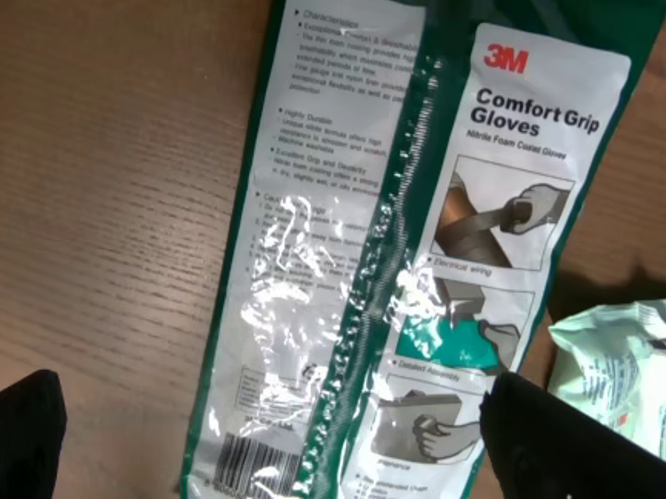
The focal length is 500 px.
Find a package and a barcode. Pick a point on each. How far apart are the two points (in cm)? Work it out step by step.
Package: pixel (456, 53), depth ≈ 17.7 cm
Barcode: pixel (257, 468), depth ≈ 22.8 cm
Gap in the image plane ≈ 18.7 cm
Depth gap = 22.8 - 17.7 = 5.1 cm
Straight-line distance = sqrt(gap in the image plane^2 + depth gap^2) = sqrt(18.7^2 + 5.1^2) = 19.4 cm
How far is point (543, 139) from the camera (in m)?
0.184
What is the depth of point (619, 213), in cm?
20.5
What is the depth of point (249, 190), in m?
0.197
